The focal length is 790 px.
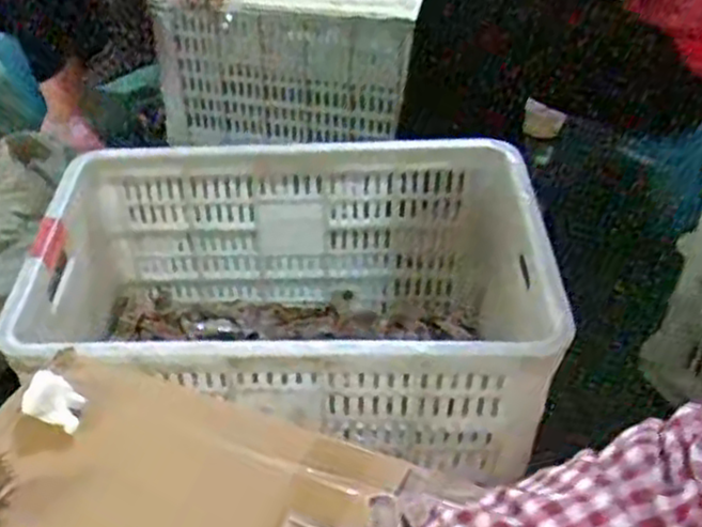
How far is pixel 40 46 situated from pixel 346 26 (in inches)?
21.59

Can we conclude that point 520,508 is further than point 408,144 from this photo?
No

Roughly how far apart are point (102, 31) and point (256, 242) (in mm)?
563

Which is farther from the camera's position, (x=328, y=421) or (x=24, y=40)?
(x=24, y=40)

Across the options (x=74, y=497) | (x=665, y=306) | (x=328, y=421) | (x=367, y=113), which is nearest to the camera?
(x=74, y=497)

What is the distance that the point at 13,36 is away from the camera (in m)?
1.363

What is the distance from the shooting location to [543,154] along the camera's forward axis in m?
1.306

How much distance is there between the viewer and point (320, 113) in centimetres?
130.8

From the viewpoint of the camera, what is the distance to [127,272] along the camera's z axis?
100.3cm

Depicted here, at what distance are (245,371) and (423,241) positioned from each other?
35.8 centimetres

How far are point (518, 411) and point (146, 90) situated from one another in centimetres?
93.8

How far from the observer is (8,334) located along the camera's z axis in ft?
2.256

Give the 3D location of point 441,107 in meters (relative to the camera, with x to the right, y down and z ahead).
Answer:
(0.135, -0.236, 1.283)

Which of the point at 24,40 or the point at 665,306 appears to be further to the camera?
the point at 24,40

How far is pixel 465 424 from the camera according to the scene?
74.2 centimetres

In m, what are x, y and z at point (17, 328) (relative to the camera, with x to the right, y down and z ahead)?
(-0.309, 0.060, 0.699)

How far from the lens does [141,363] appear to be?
0.688m

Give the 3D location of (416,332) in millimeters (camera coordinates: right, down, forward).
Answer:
(83, 93, 1045)

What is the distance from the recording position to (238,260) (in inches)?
39.73

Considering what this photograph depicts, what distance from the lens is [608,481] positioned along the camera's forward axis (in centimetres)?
30.8

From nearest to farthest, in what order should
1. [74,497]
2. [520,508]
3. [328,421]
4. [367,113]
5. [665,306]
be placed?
[520,508]
[74,497]
[328,421]
[665,306]
[367,113]

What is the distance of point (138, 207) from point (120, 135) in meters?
0.538

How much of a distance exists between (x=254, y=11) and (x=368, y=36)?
0.185 m
